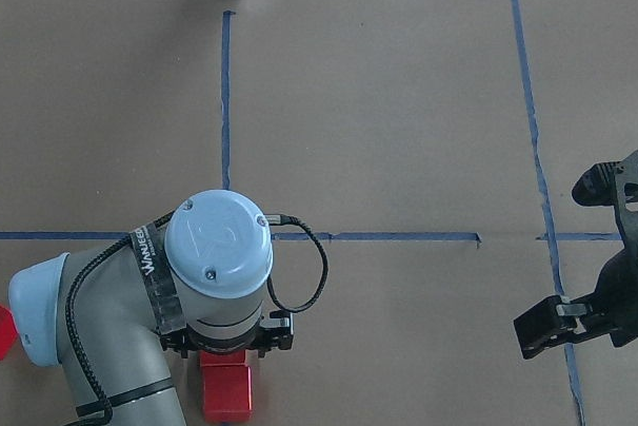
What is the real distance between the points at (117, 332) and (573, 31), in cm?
84.3
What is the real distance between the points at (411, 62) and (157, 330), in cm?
63.2
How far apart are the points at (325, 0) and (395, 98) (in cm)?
18.4
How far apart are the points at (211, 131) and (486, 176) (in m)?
0.36
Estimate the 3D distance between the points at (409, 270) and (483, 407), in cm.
18.3
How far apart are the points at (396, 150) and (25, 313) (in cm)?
58.9
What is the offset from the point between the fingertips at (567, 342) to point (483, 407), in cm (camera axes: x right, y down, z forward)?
-3.7, 7.6, 12.8
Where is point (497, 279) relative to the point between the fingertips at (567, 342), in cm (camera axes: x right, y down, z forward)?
-0.2, -7.0, 18.7
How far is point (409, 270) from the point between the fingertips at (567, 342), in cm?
23.3
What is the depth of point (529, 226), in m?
0.90
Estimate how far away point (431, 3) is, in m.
1.03
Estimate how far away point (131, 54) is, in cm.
99.1
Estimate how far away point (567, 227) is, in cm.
90.2
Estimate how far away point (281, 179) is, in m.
0.93
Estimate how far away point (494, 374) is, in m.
0.84
